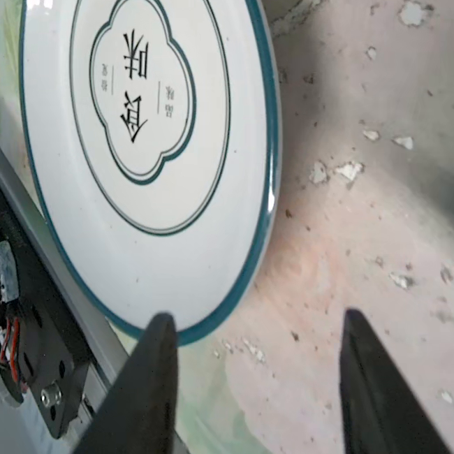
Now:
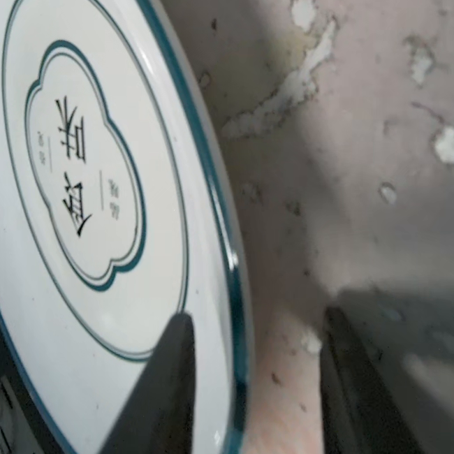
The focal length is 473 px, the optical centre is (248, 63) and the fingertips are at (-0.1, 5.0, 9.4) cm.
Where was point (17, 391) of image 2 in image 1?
[50, 304]
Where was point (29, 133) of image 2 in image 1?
[93, 67]
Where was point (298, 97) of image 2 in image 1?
[316, 1]
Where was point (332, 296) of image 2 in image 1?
[332, 135]
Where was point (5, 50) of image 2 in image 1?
[79, 2]
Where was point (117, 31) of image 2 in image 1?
out of view
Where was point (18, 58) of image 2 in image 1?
[91, 6]
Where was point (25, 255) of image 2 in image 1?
[76, 172]
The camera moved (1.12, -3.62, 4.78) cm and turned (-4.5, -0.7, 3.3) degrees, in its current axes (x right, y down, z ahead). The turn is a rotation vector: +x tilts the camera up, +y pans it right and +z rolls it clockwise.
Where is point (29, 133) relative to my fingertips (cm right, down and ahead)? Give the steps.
Same point in image 1: (93, 67)
Lens distortion: small
Without the rotation = (93, 67) rotated by (4.5, 0.7, -3.3) degrees = (99, 39)
Shift in y = 39 - 133 = -94 px
Pixels from centre = 39 - 63 = -24 px
Depth = (focal length · move down - pixels from centre · move ahead) / shift = (473 · (-3.62) - (-24) · 4.78) / (-94) = (-1712.26 - (-114.72)) / (-94) = -1597.54 / (-94) = 17.0 cm
Right of the camera = (x - centre x) · depth / focal length = (29 - 248) · 17.0 / 473 = -7.9 cm
Down from the camera = (y - centre y) · depth / focal length = (133 - 63) · 17.0 / 473 = 2.5 cm
From the fingertips = (right, down, depth) - fingertips = (-7.9, 2.5, 17.0) - (-0.1, 5.0, 9.4) = (-7.8, -2.5, 7.6) cm
If I closed now, would that point be between the fingertips? no
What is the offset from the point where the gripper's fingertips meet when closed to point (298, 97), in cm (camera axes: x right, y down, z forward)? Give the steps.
Same point in image 1: (316, 1)
Lens distortion: small
Without the rotation = (316, 1) rotated by (4.5, 0.7, -3.3) degrees = (318, -41)
Shift in y = -41 - 97 = -138 px
Pixels from centre = -41 - 63 = -104 px
Depth = (focal length · move down - pixels from centre · move ahead) / shift = (473 · (-3.62) - (-104) · 4.78) / (-138) = (-1712.26 - (-497.12)) / (-138) = -1215.14 / (-138) = 8.8 cm
Right of the camera = (x - centre x) · depth / focal length = (298 - 248) · 8.8 / 473 = 0.9 cm
Down from the camera = (y - centre y) · depth / focal length = (97 - 63) · 8.8 / 473 = 0.6 cm
From the fingertips = (right, down, depth) - fingertips = (0.9, 0.6, 8.8) - (-0.1, 5.0, 9.4) = (1.0, -4.4, -0.6) cm
If I closed now, would that point be between the fingertips? no
